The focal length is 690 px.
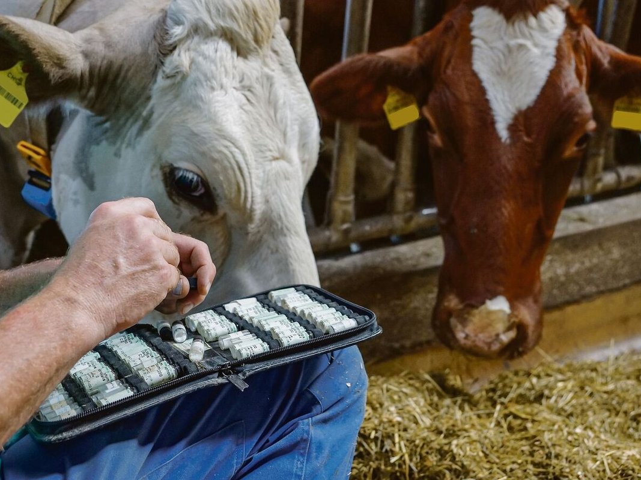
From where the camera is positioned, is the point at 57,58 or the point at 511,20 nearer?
the point at 57,58

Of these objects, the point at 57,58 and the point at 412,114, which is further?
the point at 412,114

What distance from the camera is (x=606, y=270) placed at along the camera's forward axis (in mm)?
3086

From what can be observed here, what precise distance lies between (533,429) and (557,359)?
944mm

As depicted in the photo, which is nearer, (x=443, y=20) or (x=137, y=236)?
(x=137, y=236)

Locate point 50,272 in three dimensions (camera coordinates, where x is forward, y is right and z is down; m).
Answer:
(1.30, -0.51, 0.06)

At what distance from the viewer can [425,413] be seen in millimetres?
2114

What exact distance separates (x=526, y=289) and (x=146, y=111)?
1.35m

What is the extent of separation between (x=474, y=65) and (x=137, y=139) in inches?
42.4

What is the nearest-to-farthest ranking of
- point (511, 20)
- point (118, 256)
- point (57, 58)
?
point (118, 256)
point (57, 58)
point (511, 20)

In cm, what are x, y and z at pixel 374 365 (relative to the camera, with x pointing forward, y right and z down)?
(262, 21, 48)

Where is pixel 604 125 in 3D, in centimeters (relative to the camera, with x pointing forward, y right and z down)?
(286, 120, -48)

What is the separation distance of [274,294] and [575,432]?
3.84 ft

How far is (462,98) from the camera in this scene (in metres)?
2.09

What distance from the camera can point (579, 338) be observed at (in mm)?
3031

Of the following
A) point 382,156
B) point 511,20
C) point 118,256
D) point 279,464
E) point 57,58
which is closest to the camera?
point 118,256

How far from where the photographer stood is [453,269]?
89.0 inches

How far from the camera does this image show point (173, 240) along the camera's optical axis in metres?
1.10

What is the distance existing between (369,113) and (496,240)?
2.16ft

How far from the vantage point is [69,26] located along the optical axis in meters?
1.80

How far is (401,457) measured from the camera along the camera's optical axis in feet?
6.09

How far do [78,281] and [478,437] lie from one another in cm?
145

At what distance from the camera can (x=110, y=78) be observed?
1564 mm
